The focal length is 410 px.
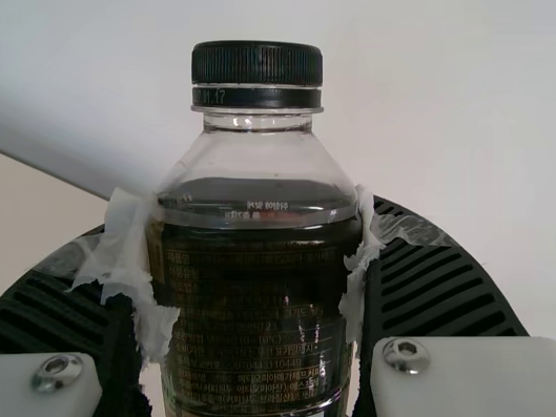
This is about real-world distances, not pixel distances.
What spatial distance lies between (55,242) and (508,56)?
0.49m

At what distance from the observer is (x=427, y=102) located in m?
0.44

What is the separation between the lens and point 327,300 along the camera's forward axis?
0.10 metres

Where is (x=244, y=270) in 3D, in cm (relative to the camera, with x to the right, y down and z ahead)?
(-0.7, 1.4, 9.1)

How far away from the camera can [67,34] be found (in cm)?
37.9

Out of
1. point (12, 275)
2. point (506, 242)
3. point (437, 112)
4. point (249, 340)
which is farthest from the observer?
point (506, 242)

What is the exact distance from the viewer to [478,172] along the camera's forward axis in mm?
523

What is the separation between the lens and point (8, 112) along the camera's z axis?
44.3cm

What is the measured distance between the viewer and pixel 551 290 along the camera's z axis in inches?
29.51

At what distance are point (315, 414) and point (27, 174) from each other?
1.360ft

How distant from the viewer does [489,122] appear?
1.496 feet

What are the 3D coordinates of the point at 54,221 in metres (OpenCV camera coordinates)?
(-0.226, 0.012, 0.419)

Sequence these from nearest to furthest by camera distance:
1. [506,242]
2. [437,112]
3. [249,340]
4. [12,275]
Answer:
1. [249,340]
2. [12,275]
3. [437,112]
4. [506,242]

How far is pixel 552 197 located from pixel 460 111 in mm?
224

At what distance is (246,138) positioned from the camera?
4.16 inches

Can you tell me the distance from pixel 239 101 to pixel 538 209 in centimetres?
60.9

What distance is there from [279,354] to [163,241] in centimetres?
3.8

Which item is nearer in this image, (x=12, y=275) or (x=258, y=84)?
(x=258, y=84)

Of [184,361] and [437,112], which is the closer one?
[184,361]

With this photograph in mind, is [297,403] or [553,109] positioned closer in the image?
[297,403]

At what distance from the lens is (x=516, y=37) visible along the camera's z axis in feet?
1.25

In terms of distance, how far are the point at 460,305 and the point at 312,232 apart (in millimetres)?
34

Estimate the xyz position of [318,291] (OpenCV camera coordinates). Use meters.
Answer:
(0.010, 0.019, 0.097)
